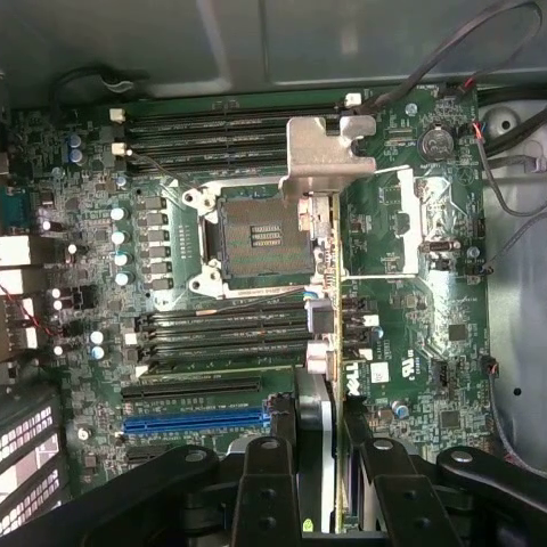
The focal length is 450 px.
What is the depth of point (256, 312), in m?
0.290
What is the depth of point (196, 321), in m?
0.289
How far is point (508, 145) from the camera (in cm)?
30.2
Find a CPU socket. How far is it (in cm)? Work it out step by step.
Position in the image: (254, 235)
Endpoints: (244, 178), (252, 296)
Size in pixels = sqrt((252 - 244)^2 + (296 - 178)^2) = 118 px
True size: about 7.5 cm
Distance = focal length * true size / size in pixels = 450 * 7.5 / 118 = 28.6 cm
